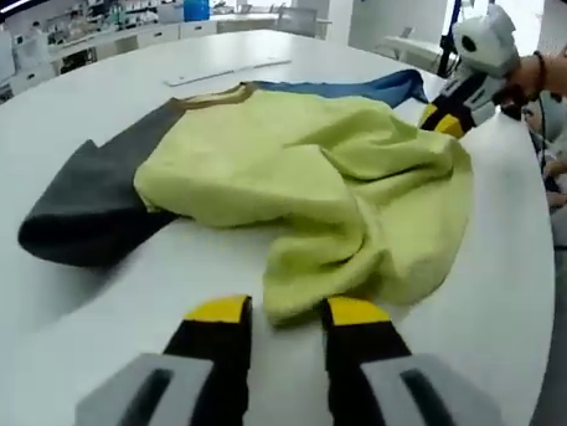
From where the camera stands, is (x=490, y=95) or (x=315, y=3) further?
(x=315, y=3)

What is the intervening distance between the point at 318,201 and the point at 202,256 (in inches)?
3.04

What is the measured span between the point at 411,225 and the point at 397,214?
1.5cm

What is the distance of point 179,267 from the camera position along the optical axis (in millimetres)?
147

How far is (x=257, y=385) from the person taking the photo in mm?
103

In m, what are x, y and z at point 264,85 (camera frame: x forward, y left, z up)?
(0.371, 0.029, 0.197)

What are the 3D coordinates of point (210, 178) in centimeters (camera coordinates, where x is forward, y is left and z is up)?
(16.3, 4.7, 2.2)

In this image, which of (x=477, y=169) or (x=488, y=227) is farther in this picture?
(x=477, y=169)

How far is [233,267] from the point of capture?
0.151 m

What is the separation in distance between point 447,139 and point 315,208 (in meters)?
0.172

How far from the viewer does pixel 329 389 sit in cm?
10.1

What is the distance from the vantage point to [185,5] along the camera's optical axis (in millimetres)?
1867

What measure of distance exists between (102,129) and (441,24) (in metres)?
5.121

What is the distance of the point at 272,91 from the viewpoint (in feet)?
1.154

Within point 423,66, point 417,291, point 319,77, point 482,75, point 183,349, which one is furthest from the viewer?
point 423,66

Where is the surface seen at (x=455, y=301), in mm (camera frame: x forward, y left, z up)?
(136, -110, -60)

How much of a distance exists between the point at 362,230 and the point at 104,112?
15.20 inches

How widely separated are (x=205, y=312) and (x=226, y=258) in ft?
0.188

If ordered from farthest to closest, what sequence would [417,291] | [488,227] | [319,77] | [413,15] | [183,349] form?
[413,15] → [319,77] → [488,227] → [417,291] → [183,349]

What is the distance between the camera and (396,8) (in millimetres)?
3387

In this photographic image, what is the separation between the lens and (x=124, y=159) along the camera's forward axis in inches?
8.15

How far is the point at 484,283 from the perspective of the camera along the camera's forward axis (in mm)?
143
